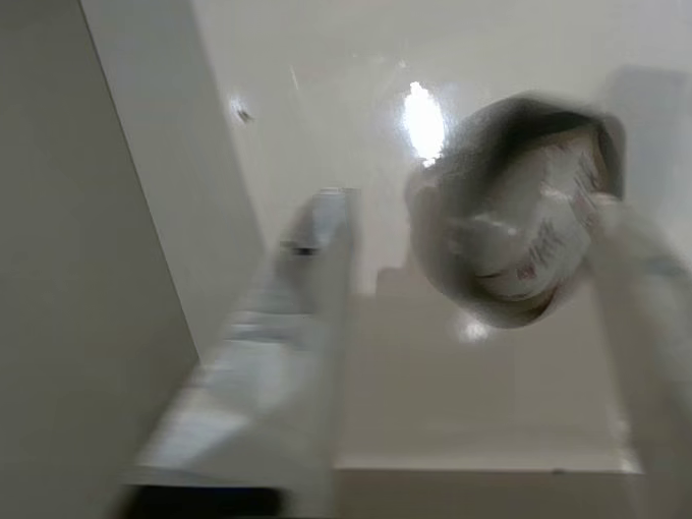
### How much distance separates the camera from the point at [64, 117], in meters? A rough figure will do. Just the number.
0.31

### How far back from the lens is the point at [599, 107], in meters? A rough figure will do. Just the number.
0.23

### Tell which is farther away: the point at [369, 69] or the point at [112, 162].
point at [112, 162]

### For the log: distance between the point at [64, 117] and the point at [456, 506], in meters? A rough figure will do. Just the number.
0.24

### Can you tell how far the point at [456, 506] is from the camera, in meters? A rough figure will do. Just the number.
0.27

